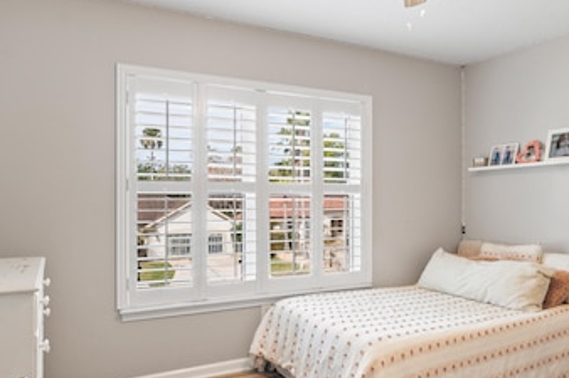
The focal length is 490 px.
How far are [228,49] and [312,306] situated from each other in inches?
74.9

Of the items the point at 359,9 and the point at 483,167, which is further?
the point at 483,167

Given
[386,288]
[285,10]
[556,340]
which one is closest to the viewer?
[556,340]

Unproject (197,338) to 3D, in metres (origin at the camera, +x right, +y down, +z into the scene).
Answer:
(-0.58, 1.04, 3.43)

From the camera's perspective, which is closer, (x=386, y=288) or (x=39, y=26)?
(x=39, y=26)

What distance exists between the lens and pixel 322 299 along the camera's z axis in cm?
340

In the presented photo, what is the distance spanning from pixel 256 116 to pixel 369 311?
1.62m

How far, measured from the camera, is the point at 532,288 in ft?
9.82

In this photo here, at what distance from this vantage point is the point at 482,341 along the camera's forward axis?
2.59 metres

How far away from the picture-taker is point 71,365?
3.13 meters

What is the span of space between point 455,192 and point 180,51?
2687 mm

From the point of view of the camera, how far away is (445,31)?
3544mm

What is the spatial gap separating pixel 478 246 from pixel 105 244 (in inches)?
116

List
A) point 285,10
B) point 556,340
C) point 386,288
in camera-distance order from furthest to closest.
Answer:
point 386,288 > point 285,10 > point 556,340

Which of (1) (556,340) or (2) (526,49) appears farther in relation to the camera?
(2) (526,49)

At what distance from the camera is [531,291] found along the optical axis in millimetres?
2985

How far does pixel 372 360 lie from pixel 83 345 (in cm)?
186

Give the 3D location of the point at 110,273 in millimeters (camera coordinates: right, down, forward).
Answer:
(-1080, 539, 3240)

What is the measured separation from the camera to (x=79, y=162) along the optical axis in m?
3.19

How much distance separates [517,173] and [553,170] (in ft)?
1.10

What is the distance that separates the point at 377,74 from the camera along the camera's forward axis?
410cm

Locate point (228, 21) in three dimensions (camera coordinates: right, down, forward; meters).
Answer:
(-0.37, -1.19, 3.55)

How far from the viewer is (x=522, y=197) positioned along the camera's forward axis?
12.6 feet
